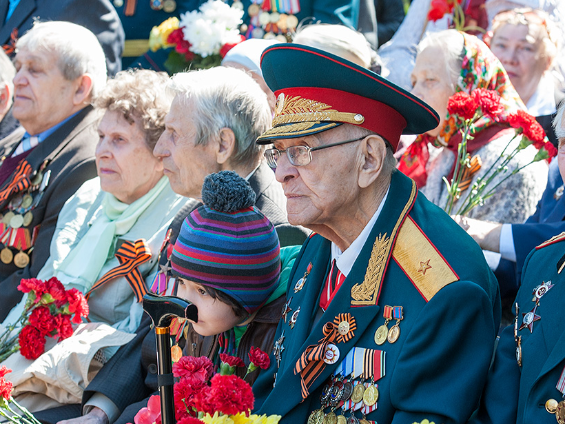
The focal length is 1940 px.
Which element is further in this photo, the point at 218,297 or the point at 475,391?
the point at 218,297

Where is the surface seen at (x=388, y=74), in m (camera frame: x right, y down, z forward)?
(0.65, -0.84, 11.87)

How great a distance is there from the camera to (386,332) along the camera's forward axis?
5440 mm

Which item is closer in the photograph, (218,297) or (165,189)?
(218,297)

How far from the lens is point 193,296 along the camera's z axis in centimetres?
630

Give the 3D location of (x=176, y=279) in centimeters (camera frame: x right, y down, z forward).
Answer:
(-39, 25, 708)

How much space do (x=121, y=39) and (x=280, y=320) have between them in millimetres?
6445

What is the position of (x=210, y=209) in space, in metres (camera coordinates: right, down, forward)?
(-0.23, -0.01, 6.13)

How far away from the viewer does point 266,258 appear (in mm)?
6320

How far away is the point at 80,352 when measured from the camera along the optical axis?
25.6 feet

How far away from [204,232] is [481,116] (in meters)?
2.39

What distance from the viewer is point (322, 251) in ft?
20.5

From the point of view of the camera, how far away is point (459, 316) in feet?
17.3

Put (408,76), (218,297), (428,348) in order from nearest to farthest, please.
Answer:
(428,348) → (218,297) → (408,76)

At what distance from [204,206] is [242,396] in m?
1.92

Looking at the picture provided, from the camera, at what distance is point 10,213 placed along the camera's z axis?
9.62 meters

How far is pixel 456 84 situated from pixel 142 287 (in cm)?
201

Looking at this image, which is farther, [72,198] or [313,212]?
[72,198]

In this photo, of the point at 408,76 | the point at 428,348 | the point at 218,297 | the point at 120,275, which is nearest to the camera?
the point at 428,348

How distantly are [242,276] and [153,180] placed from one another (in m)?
2.60

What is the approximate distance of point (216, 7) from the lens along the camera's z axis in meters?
11.2

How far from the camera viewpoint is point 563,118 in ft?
19.0

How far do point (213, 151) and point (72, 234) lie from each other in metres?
1.53
